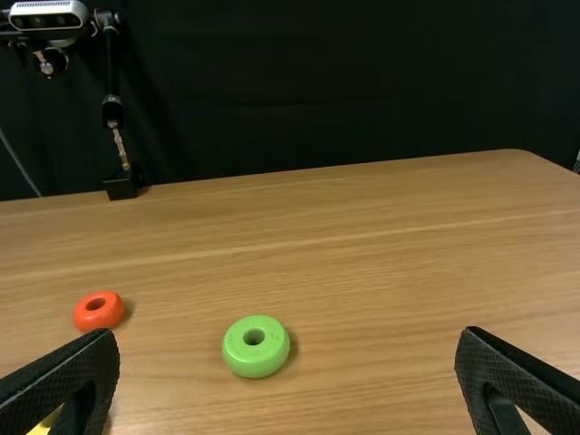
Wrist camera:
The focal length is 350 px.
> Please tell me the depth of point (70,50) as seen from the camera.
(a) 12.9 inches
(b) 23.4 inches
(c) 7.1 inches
b
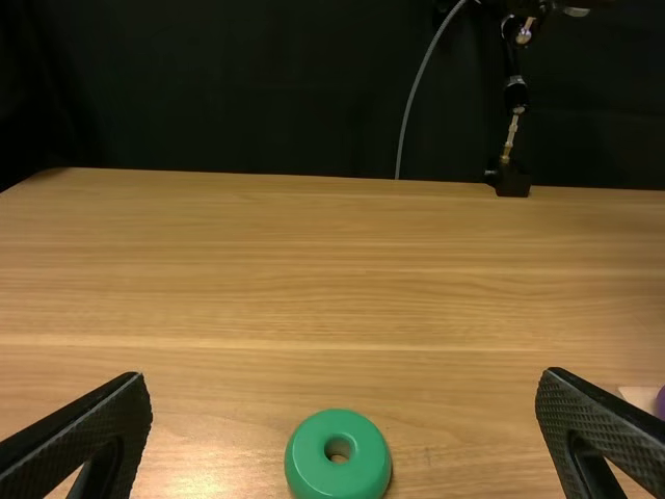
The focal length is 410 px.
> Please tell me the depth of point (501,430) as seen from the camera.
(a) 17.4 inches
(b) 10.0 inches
b
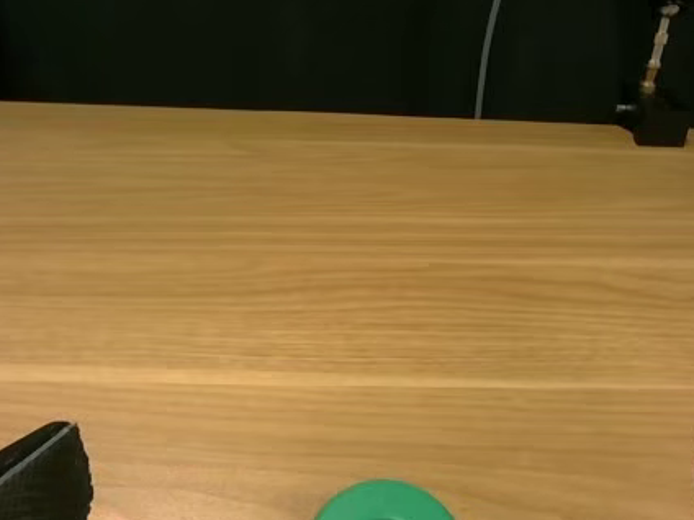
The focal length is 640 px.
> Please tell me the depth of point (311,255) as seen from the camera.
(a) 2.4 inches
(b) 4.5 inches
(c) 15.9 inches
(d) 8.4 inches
c
